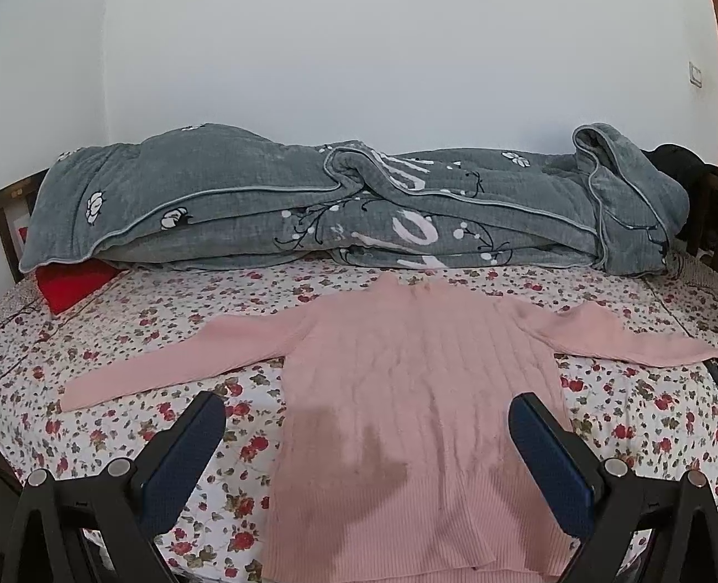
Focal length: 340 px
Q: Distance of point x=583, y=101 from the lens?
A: It's about 78.4 cm away.
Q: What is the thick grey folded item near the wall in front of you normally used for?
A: Keeping warm in bed
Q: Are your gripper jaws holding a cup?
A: No, there is no cup in your gripper jaws.
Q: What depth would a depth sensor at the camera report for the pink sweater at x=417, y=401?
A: Approximately 36.6 cm.
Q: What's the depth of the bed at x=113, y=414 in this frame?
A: Approximately 34.7 cm.
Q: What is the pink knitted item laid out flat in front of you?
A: A sweater
